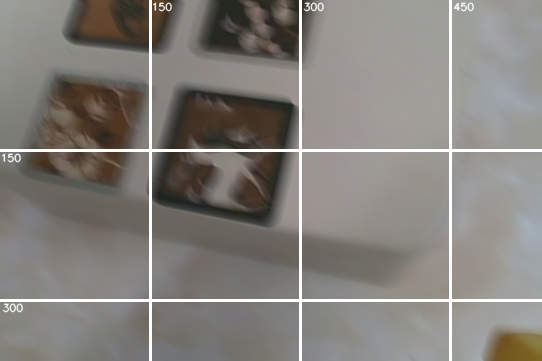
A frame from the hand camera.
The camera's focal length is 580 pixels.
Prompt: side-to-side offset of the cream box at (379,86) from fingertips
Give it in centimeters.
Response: right by 5 cm

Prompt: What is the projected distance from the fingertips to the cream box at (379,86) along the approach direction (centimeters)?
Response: about 9 cm

